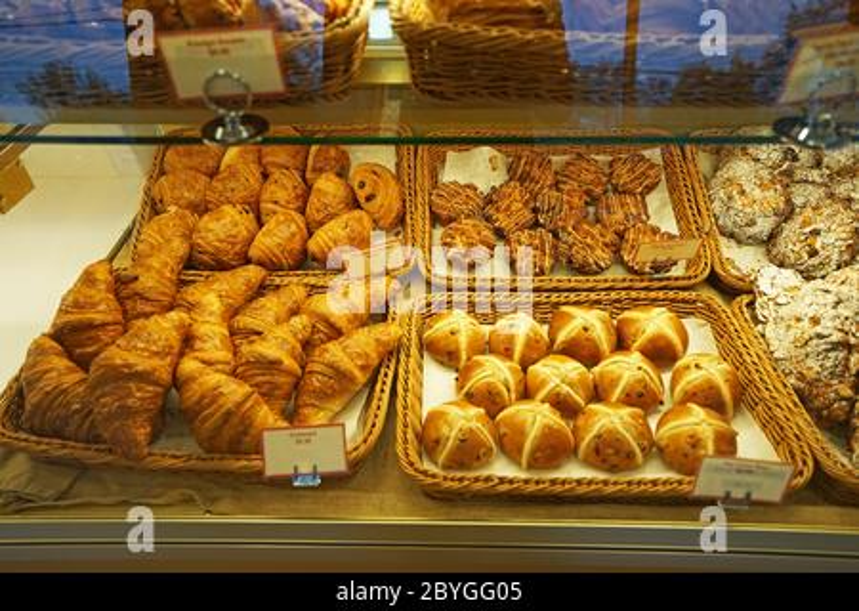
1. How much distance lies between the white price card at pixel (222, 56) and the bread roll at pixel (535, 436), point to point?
around 471 millimetres
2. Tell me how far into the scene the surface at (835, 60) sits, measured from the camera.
around 982 millimetres
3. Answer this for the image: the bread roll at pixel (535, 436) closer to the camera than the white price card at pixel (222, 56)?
no
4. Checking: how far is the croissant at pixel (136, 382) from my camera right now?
around 1157 millimetres
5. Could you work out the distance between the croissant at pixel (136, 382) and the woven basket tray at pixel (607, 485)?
around 467 millimetres
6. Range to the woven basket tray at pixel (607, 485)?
around 1151 millimetres
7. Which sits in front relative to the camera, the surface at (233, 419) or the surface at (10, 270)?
the surface at (233, 419)
